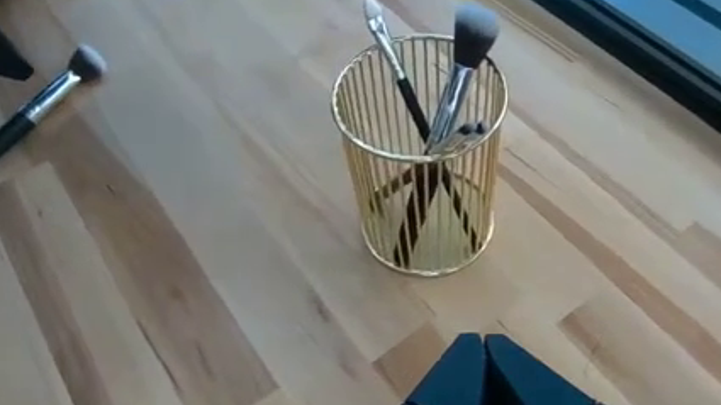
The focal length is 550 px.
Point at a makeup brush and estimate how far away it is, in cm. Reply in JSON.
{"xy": [85, 70], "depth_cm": 39.2}
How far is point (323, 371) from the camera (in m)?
0.286
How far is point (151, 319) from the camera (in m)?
0.301
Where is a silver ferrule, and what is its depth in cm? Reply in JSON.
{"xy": [41, 105], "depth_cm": 37.3}
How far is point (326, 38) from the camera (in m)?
0.418
